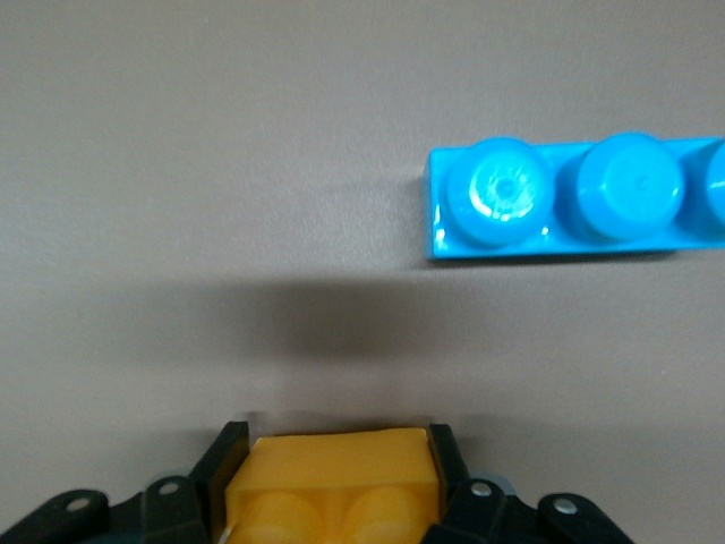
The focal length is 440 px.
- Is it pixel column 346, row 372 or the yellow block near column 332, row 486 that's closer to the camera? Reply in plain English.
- That's the yellow block near column 332, row 486.
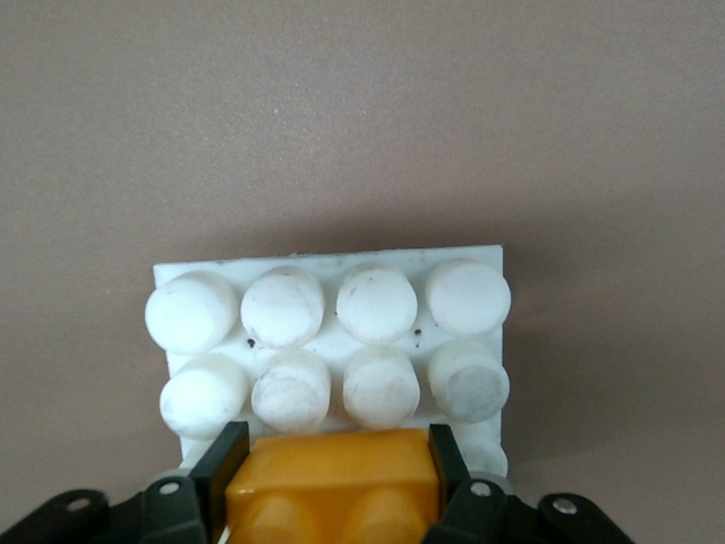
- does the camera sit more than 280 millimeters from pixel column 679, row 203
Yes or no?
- No.
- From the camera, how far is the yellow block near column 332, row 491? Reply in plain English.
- Its depth is about 118 millimeters.
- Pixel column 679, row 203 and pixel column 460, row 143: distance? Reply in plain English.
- I get 89 millimeters.
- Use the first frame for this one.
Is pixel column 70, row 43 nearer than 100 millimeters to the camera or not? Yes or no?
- No.
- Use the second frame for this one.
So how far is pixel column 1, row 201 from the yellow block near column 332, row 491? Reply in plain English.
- Somewhere around 156 millimeters.
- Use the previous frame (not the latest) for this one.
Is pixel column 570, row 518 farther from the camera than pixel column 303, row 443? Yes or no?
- No.
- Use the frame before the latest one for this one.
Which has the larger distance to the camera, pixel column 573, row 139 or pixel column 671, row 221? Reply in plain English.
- Pixel column 573, row 139 lies farther out.
